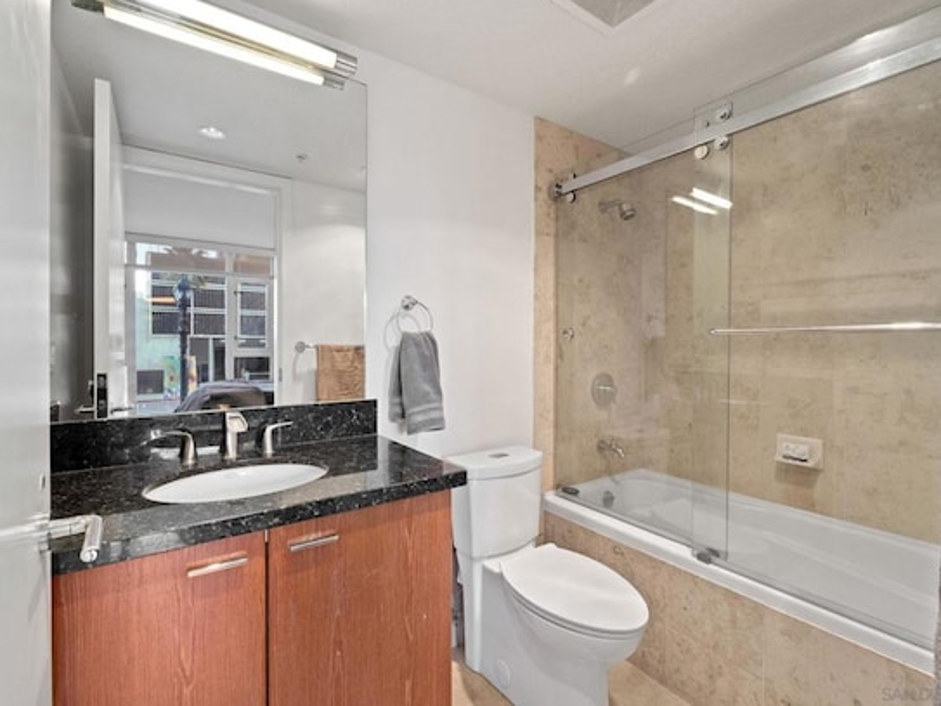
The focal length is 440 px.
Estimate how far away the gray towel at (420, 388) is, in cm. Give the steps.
Edge pixels: (410, 331), (418, 434)
Real size ≈ 39.9 cm
Apparent size = √((418 - 410)² + (434 - 331)²) = 103 px
Depth = focal length · real size / apparent size = 440 · 39.9 / 103 = 170.4 cm
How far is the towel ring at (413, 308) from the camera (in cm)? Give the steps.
Edge pixels: (394, 316), (433, 316)
Real size ≈ 16.0 cm
Apparent size = 433 - 394 = 39 px
Depth = focal length · real size / apparent size = 440 · 16.0 / 39 = 180.5 cm
